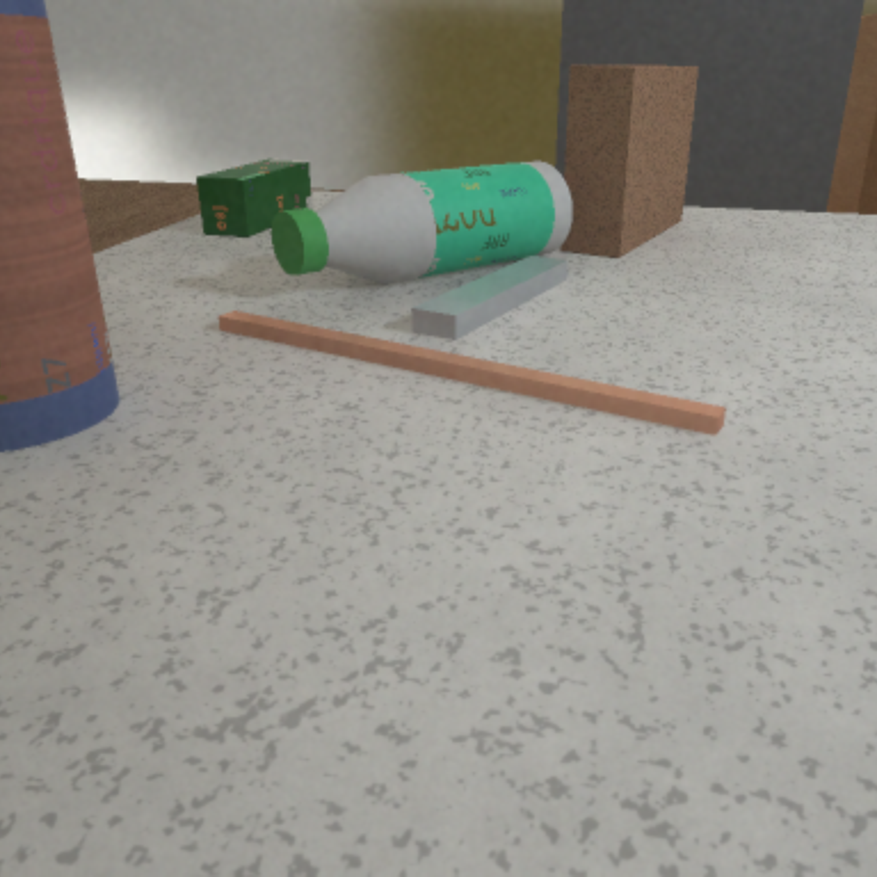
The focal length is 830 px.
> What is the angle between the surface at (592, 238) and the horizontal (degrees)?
90
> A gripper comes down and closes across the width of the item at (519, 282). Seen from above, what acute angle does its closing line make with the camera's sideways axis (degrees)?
31
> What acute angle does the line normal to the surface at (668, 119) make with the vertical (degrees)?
90
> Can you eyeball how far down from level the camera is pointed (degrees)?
25
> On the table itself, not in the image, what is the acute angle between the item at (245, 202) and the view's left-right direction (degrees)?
75
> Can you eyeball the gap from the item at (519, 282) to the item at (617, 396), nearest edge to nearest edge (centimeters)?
3
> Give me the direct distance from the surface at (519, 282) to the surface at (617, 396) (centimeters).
14
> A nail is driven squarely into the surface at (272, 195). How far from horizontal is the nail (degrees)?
0
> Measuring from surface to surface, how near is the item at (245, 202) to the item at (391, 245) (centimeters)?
12
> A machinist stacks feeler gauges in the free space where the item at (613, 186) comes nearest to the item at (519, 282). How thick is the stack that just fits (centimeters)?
6
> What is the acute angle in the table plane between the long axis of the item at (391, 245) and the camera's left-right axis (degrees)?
39
